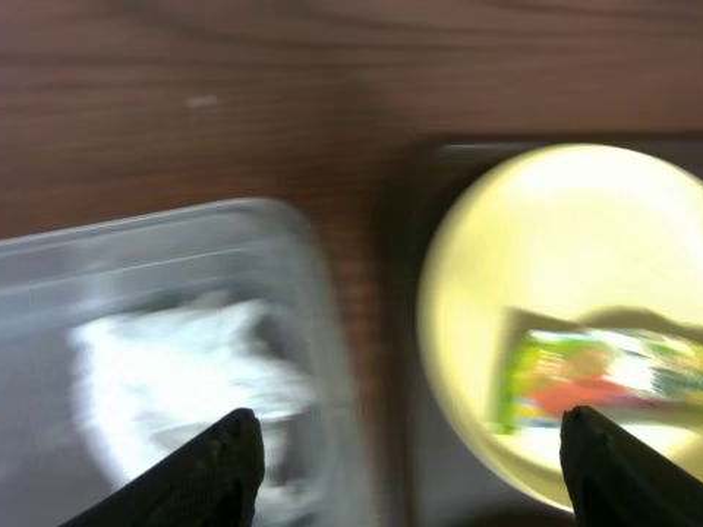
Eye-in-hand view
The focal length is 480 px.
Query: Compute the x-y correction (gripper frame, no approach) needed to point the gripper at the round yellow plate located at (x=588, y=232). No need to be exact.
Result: right 10cm; down 3cm
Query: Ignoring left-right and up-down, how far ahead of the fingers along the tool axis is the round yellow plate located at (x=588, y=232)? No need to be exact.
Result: 18cm
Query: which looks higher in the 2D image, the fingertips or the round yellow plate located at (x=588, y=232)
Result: the round yellow plate located at (x=588, y=232)
